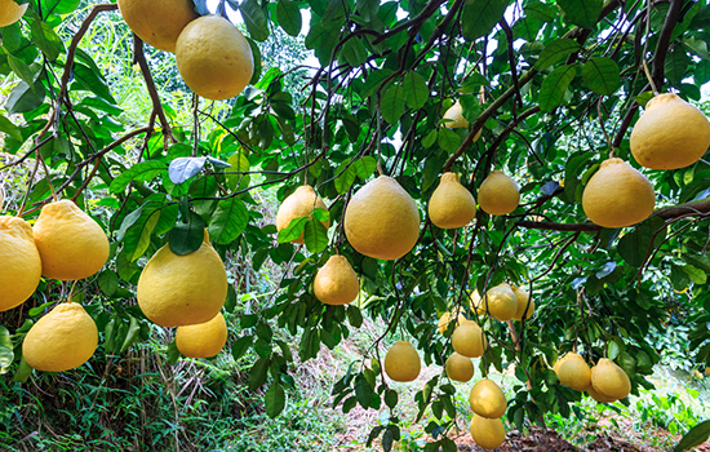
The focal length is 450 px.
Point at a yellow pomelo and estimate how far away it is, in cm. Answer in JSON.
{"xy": [182, 287], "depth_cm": 73.0}
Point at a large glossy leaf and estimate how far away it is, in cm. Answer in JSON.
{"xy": [555, 87], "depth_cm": 95.4}
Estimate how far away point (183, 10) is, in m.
0.643
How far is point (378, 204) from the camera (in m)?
0.821
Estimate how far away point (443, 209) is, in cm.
107.8
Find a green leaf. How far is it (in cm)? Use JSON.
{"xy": [137, 174], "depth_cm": 77.8}
